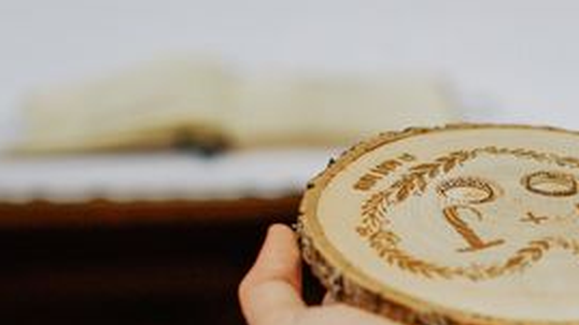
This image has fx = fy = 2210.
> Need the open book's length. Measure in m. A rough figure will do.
roughly 0.3 m
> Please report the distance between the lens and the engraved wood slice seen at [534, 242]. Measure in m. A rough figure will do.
roughly 1.0 m
